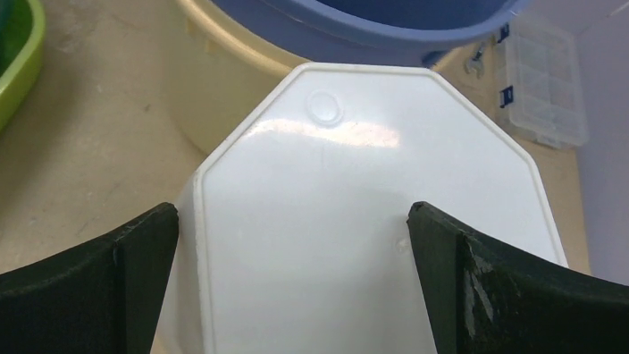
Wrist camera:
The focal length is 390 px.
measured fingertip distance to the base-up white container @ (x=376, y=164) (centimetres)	3.8
